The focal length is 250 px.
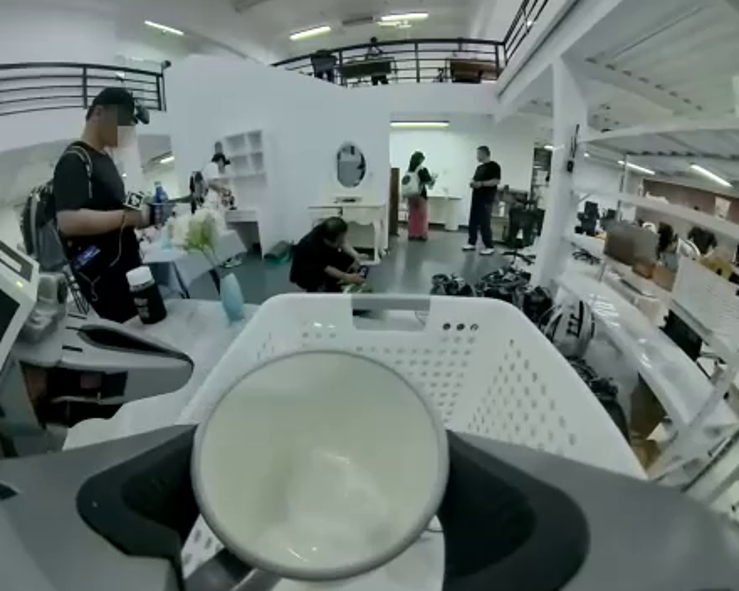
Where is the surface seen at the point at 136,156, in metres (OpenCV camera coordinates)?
(-3.807, -2.469, 2.921)

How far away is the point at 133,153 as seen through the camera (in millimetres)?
2853

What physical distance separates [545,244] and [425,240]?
7.762ft

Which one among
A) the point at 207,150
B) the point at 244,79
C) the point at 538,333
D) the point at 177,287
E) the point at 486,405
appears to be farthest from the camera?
the point at 207,150

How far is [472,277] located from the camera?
3053 millimetres

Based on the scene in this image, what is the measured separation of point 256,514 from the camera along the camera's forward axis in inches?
2.06

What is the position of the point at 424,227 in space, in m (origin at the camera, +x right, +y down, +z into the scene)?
(0.995, -1.220, 4.553)

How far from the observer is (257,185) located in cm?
336.3

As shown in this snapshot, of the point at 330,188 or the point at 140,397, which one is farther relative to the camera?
the point at 330,188

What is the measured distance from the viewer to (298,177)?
3296 mm

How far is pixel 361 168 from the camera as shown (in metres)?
3.215

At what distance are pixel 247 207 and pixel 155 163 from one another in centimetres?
217.0

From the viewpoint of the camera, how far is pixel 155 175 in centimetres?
331.8

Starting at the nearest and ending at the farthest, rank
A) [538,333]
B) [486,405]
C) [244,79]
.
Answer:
[538,333]
[486,405]
[244,79]

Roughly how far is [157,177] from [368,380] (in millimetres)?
5396

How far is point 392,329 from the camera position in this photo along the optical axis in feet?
0.896

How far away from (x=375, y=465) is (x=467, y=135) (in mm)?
5564

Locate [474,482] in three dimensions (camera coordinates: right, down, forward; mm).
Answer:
(29, 48, 56)

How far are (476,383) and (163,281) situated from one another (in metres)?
1.515

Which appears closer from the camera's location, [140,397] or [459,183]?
[140,397]

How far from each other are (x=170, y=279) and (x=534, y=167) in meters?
5.633

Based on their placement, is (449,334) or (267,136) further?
(267,136)

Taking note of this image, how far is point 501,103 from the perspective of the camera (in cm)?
345.6
